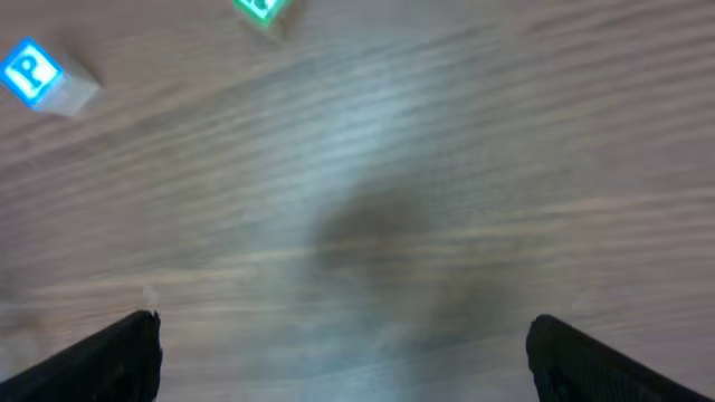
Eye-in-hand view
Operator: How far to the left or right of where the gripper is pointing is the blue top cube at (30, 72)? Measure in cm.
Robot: left by 18.7 cm
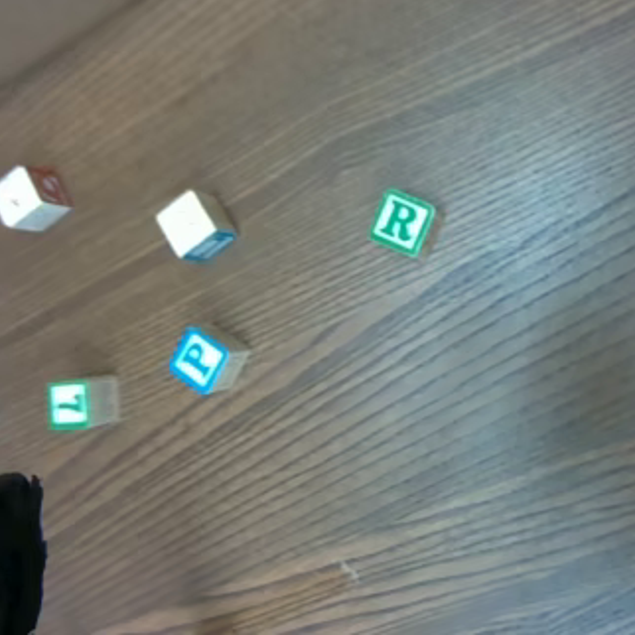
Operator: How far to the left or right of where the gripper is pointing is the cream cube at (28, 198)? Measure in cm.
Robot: left by 22.8 cm
